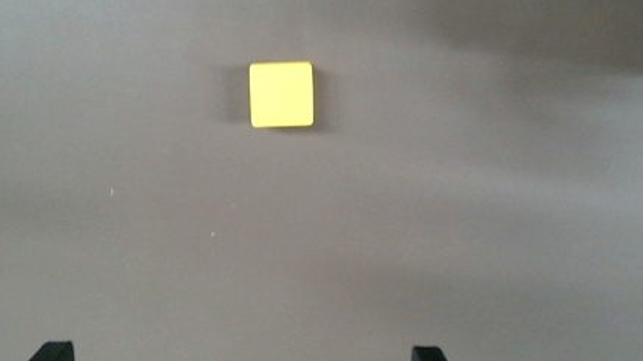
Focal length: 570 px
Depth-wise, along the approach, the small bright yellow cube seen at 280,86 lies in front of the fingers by 30 centimetres.
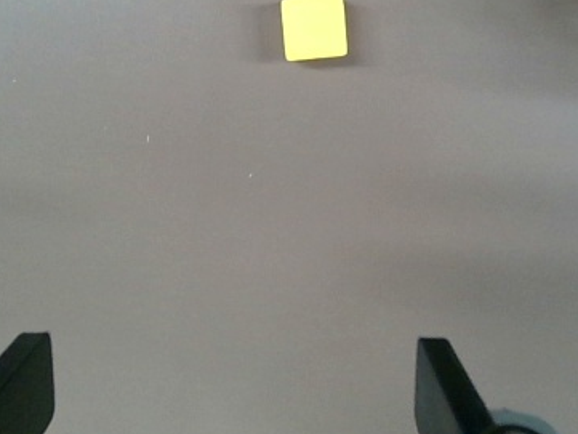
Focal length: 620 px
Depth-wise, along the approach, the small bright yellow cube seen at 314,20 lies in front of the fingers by 34 centimetres.
